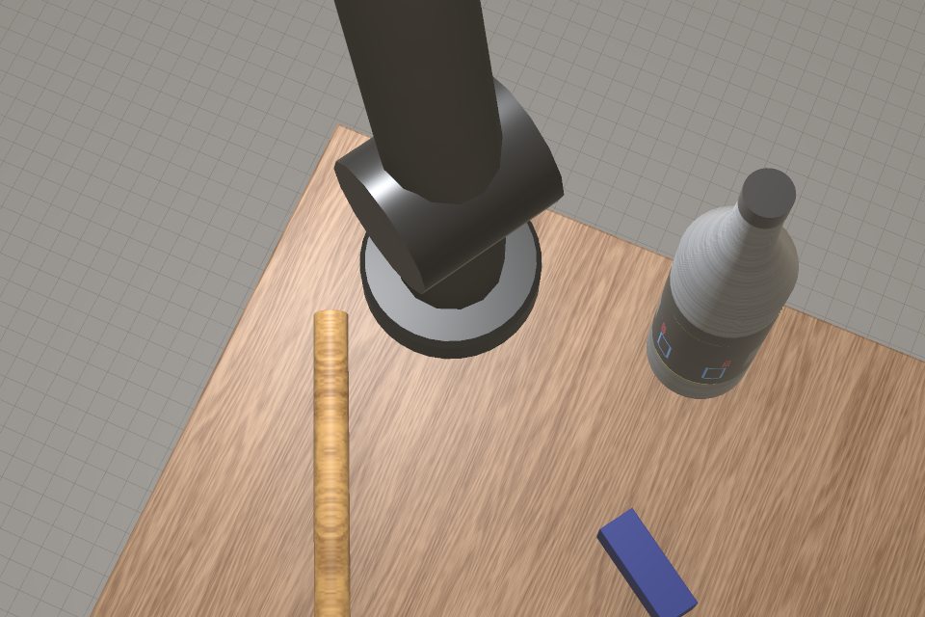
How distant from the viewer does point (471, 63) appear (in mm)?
921

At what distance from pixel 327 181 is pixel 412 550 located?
287 mm

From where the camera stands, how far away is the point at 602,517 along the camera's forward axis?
3.897ft

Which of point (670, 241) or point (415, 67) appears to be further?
point (670, 241)

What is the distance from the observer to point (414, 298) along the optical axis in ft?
3.943

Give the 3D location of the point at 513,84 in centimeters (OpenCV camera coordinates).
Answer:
(6.1, -27.1, 204.2)

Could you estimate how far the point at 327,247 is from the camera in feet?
4.106

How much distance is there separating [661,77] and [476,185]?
107.2 cm

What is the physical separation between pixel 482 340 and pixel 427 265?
0.174m

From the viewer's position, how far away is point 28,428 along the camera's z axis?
6.266ft

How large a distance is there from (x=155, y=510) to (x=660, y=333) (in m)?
0.375

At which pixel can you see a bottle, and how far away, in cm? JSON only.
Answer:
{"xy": [725, 289], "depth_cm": 102.0}

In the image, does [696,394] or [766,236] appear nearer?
[766,236]

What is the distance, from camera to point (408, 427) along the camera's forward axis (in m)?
1.208

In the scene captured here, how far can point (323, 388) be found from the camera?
1.192 m

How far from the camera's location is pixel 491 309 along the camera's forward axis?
1199 mm

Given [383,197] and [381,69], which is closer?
[381,69]

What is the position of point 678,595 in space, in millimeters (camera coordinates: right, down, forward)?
(146, 194, 1140)
